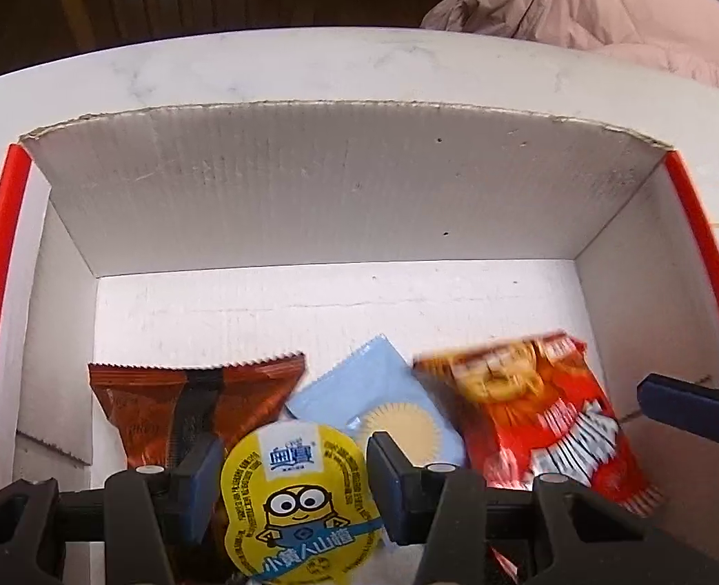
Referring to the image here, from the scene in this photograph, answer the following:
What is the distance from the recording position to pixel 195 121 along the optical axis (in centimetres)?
16.9

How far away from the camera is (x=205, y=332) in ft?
0.791

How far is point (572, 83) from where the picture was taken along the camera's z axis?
378 mm

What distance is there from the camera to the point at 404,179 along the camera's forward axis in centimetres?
21.4

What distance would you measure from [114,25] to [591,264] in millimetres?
774

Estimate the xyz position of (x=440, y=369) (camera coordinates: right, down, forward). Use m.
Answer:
(0.036, 0.033, 0.222)

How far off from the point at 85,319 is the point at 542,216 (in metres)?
0.229

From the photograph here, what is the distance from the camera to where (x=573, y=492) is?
0.294 ft

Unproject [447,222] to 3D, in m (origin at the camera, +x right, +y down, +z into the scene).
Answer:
(0.043, -0.034, 0.246)

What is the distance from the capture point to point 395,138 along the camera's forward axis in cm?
19.2

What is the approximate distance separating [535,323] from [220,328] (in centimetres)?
16.7

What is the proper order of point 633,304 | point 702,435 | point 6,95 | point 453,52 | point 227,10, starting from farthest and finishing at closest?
point 227,10, point 453,52, point 6,95, point 633,304, point 702,435

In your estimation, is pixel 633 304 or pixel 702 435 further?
pixel 633 304

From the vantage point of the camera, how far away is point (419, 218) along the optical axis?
241mm

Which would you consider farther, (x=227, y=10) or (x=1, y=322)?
(x=227, y=10)

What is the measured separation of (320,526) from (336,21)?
78.2 cm

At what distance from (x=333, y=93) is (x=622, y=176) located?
0.192 metres

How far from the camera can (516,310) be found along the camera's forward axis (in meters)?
0.273

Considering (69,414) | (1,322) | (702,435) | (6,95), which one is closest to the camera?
(1,322)

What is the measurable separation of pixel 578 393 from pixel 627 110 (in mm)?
288

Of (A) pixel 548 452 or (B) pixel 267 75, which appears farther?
(B) pixel 267 75

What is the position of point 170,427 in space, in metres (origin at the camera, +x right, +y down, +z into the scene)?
(-0.065, 0.047, 0.166)

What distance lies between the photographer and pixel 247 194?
0.682 feet
